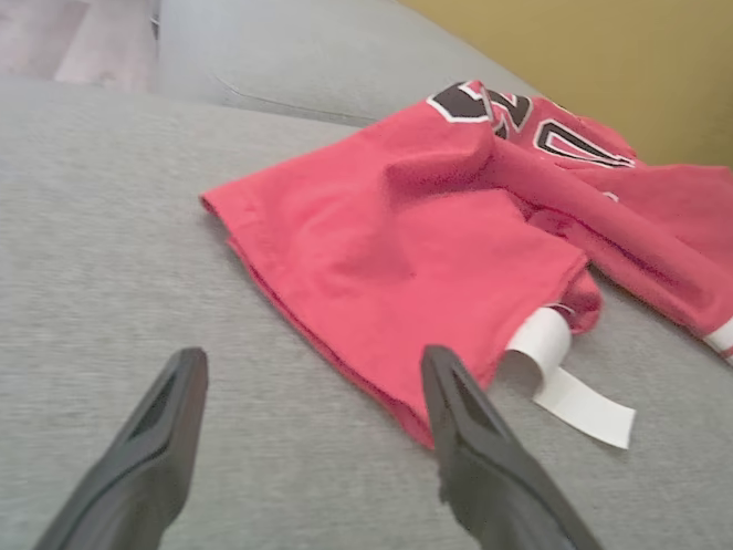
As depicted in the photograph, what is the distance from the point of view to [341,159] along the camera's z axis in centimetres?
27.0

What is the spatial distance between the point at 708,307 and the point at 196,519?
9.88 inches

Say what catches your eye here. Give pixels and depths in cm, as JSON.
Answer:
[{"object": "white label", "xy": [572, 384], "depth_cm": 21.2}, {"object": "yellow cushion", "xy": [666, 19], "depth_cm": 78.4}]

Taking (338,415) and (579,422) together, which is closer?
(338,415)

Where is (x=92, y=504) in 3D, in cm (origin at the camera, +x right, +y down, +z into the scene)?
(-3.5, 3.0, 6.4)

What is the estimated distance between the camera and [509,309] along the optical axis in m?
0.211

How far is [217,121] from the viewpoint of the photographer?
337 mm

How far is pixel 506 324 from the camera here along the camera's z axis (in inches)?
8.10

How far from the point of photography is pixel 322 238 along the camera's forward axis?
22.4 centimetres

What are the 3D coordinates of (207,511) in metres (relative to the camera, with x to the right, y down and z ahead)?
(-0.040, 0.061, 0.131)

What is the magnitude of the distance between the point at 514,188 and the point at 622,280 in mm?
69

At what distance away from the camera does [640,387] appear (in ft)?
0.741

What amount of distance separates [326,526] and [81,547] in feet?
0.297

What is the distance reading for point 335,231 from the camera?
227 mm

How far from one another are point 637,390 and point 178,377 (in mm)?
196

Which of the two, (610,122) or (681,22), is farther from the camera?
(610,122)

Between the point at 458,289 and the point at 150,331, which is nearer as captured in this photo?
the point at 150,331

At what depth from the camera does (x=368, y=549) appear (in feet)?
0.452
